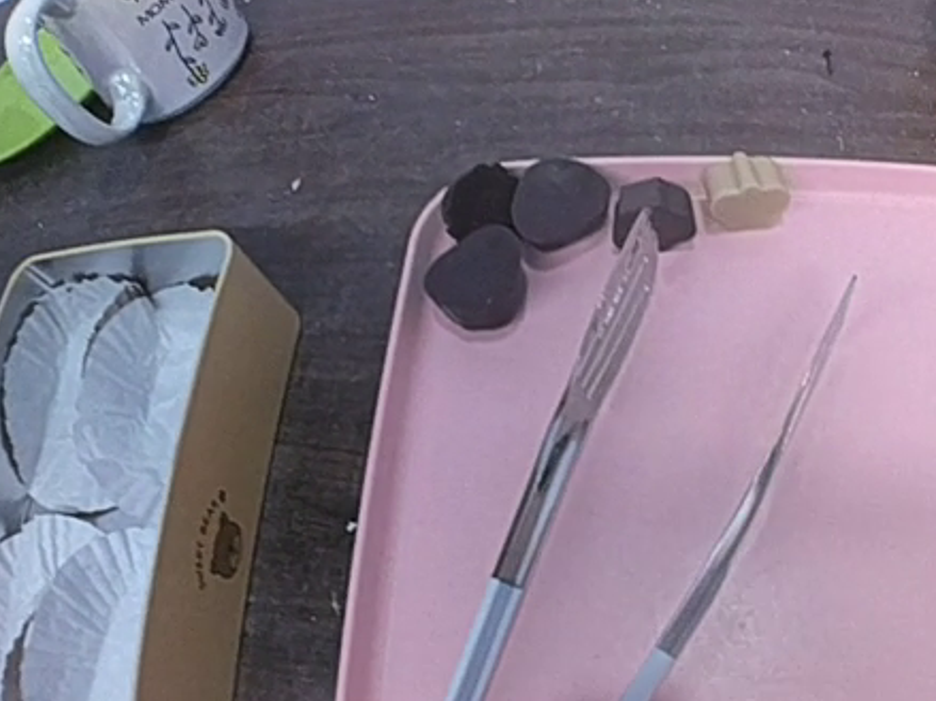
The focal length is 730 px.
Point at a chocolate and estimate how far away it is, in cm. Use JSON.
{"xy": [561, 205], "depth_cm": 22.8}
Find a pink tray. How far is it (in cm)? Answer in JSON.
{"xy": [934, 467], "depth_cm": 19.6}
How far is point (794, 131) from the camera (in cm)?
25.2
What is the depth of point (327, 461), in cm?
22.8
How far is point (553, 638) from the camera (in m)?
0.195
